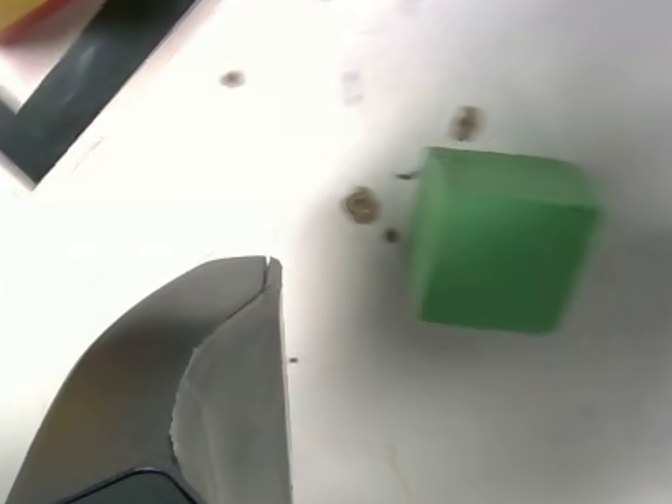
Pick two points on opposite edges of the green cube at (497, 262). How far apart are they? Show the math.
Real size: about 5.3 cm
Edges: (488, 330), (513, 154)
Size in the image = sqrt((513 - 488)^2 + (330 - 154)^2) = 178 px
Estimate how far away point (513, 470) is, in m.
0.261
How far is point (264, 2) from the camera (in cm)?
17.8
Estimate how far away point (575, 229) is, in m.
0.164
